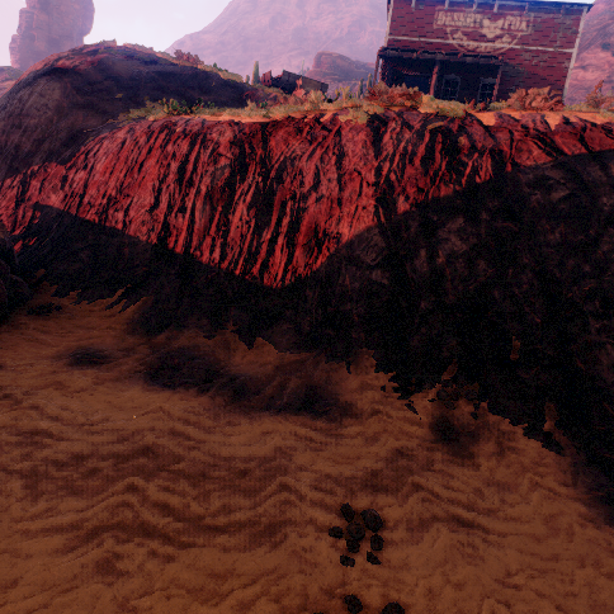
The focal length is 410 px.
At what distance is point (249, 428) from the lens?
4900 mm

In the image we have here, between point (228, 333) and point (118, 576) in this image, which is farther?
point (228, 333)

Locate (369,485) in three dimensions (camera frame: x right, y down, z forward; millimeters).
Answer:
(651, 1826, 4189)

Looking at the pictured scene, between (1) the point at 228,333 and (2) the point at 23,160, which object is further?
(2) the point at 23,160

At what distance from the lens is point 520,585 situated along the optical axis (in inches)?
126

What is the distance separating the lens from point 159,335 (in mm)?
7219

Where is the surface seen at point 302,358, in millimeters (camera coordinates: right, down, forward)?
(-64, 840, 6705)

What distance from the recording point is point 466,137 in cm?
829

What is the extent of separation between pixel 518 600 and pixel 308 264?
19.7ft

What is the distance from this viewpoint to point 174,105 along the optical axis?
12.0 m

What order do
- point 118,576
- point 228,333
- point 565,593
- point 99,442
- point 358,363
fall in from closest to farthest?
point 118,576, point 565,593, point 99,442, point 358,363, point 228,333

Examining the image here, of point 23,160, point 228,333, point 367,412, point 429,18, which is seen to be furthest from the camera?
point 429,18

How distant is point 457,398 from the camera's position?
18.5 feet

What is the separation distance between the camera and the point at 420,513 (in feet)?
12.6

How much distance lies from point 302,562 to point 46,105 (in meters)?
16.0

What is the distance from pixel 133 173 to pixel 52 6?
255 feet

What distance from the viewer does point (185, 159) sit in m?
9.42

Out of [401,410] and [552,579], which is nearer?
[552,579]

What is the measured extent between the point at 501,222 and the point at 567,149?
223 centimetres

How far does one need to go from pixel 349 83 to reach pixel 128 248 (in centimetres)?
5622

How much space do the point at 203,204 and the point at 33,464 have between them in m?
6.28

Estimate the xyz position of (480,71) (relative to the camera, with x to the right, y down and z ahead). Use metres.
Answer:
(9.56, -12.98, 21.86)

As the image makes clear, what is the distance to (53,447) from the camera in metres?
4.18
